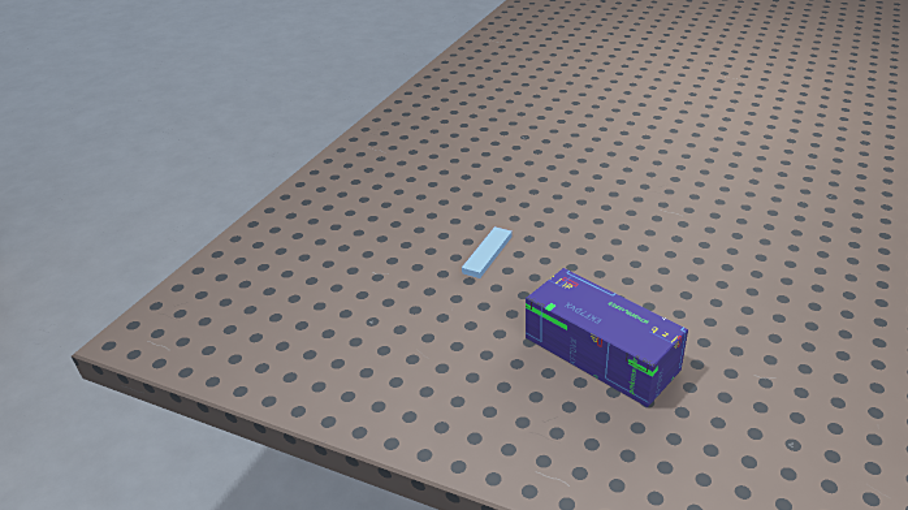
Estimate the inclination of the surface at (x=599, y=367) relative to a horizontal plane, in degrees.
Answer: 90
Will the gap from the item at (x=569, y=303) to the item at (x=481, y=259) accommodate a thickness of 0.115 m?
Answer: nope
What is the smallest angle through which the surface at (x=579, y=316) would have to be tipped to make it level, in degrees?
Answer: 1
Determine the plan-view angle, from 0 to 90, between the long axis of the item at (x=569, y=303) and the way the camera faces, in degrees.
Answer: 44
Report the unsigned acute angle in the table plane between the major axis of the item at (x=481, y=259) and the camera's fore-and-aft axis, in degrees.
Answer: 31
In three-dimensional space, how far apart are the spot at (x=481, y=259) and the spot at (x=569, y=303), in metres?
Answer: 0.134
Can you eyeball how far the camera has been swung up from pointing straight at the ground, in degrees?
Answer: 53
